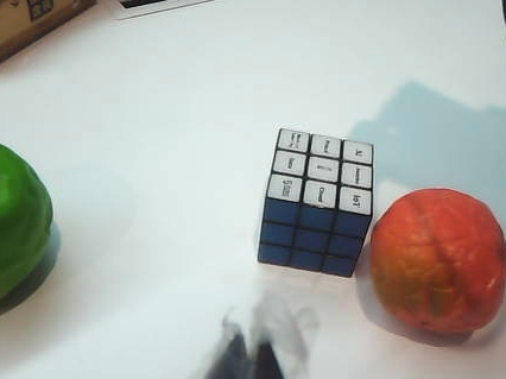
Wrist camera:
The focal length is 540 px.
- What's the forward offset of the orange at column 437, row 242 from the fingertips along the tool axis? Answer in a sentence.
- Along the gripper's pointing direction, the orange at column 437, row 242 lies ahead of the fingertips by 13.9 centimetres.
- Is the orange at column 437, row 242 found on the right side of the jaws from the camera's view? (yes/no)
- Yes.
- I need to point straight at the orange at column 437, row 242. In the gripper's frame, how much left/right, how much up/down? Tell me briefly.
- Go 7.3 centimetres right and 8.8 centimetres down.
